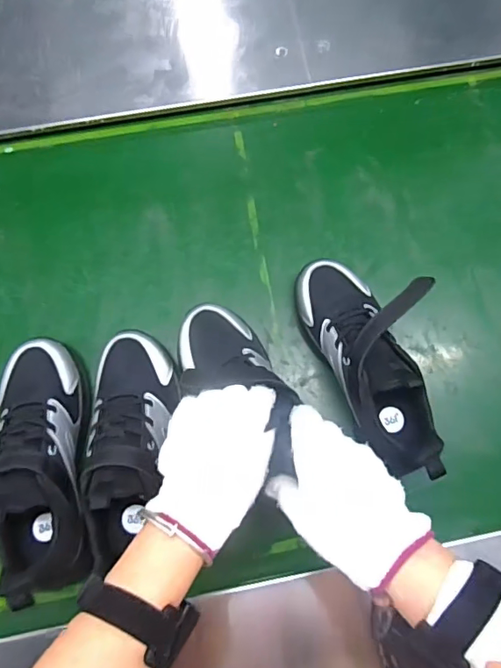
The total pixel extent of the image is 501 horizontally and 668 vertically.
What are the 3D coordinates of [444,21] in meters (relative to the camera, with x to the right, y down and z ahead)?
(0.273, -0.443, 0.671)

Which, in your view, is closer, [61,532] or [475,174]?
[61,532]

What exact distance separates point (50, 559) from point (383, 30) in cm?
75.8

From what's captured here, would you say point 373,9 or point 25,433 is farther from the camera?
point 373,9

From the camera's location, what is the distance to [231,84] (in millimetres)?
659

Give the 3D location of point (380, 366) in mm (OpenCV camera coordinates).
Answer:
(125, 30, 479)

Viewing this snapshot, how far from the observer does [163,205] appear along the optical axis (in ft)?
2.083

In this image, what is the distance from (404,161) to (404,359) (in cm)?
30.5

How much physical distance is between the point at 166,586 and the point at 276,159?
1.675ft

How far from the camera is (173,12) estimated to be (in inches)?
26.00

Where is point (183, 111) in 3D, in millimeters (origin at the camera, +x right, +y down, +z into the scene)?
(-91, -306, 663)

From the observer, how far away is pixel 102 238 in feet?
2.043

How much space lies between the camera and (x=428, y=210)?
64.4 centimetres

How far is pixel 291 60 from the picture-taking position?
661 millimetres

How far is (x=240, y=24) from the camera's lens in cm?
66.6

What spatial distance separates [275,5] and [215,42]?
0.105 m

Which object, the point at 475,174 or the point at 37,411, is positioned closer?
the point at 37,411

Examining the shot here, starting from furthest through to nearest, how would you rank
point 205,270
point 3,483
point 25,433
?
point 205,270 > point 25,433 > point 3,483

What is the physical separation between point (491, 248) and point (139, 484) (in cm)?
51.1

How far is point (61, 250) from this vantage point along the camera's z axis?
621 mm

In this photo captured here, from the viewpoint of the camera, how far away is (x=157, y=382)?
525 mm

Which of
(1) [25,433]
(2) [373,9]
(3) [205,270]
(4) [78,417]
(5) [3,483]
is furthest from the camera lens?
(2) [373,9]

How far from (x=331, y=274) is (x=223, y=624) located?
0.445 meters
